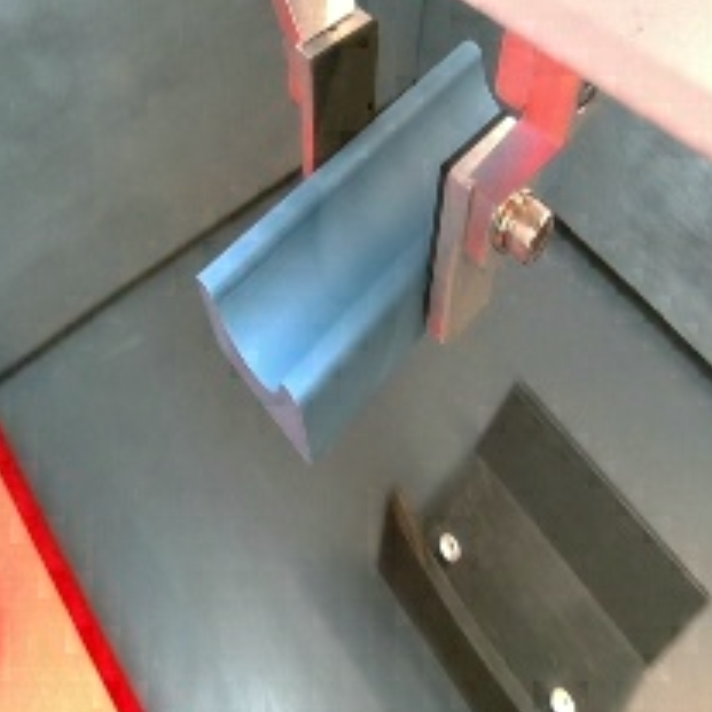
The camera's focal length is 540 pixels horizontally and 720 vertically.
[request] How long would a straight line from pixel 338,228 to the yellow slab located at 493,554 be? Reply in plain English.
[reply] This photo doesn't show any yellow slab.
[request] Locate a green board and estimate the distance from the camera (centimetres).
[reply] No green board in view, so I can't say.
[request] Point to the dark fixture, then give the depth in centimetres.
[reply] 562,603, 27.7 cm
